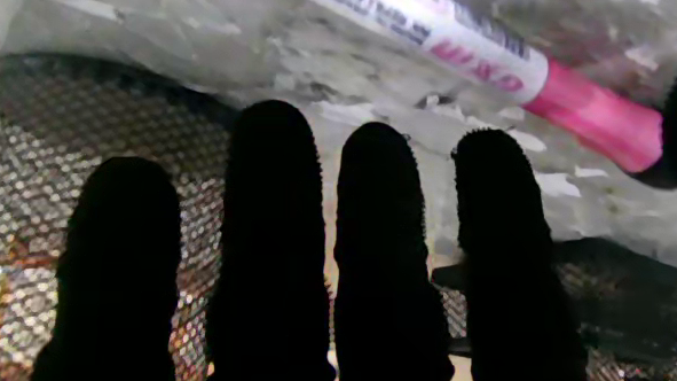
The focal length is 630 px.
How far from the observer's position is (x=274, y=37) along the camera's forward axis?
133 mm

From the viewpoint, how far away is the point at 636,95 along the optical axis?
12.7 centimetres

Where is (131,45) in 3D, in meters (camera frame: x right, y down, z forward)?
(-0.047, -0.034, 0.150)

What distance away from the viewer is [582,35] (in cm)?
11.0

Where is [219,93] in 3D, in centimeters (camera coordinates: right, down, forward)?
(-3.0, -2.6, 16.7)

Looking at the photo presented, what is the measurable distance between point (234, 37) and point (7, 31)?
0.190ft

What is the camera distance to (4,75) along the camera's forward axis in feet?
0.570

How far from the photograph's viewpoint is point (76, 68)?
16.3 cm

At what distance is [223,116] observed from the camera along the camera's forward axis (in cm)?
17.5

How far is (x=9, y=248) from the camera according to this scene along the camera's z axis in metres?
0.167

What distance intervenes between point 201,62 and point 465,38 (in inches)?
2.74

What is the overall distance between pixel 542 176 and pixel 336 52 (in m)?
0.084

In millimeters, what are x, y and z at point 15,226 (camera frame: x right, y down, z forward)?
(-79, 8, 168)

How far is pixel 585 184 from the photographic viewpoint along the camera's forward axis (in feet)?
0.600

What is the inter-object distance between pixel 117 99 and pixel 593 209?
14.9 centimetres

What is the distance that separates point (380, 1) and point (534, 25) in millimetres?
30

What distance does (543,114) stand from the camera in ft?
0.393
